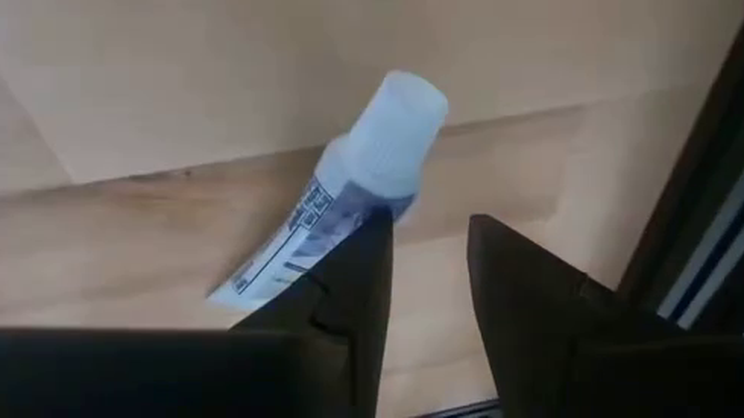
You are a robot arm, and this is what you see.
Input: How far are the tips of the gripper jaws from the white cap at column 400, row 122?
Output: 2.6 cm
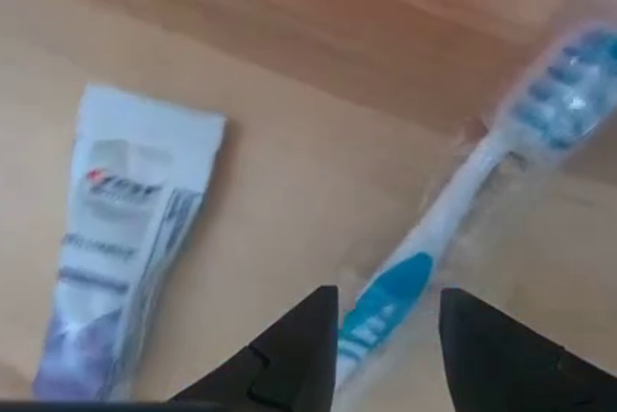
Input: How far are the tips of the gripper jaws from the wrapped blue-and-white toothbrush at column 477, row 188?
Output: 3.6 cm
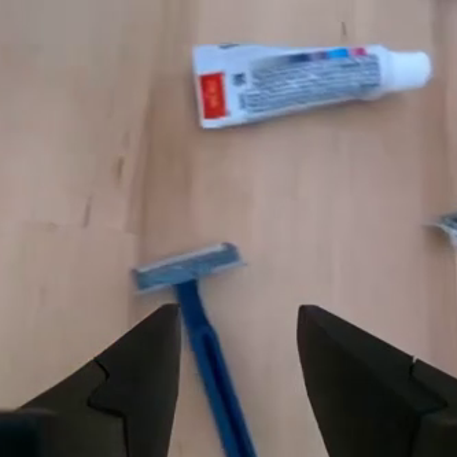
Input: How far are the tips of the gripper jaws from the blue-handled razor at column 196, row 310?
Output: 6.4 cm
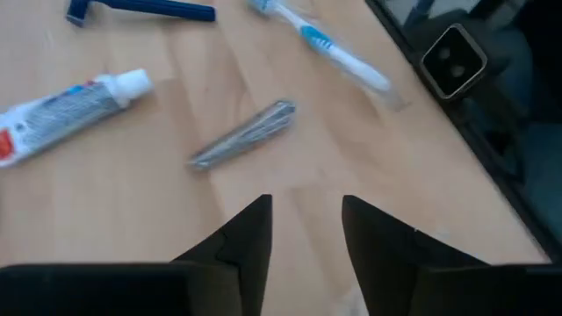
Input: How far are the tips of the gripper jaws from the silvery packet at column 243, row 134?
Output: 10.2 cm
